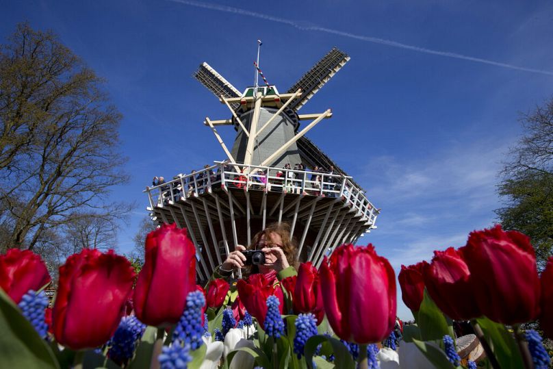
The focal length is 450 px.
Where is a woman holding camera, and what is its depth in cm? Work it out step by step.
Position in the image: (271, 251)
Edge pixels: (213, 273), (295, 244)
Size in the image = √((295 − 213)² + (273 − 244)²) = 87 px
Real size ≈ 50.0 cm
Distance from the camera = focal length × real size ÷ size in the image = 450 × 50.0 ÷ 87 = 258.6 cm
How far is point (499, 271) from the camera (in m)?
1.714
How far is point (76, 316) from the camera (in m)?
1.670
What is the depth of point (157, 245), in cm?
169.2
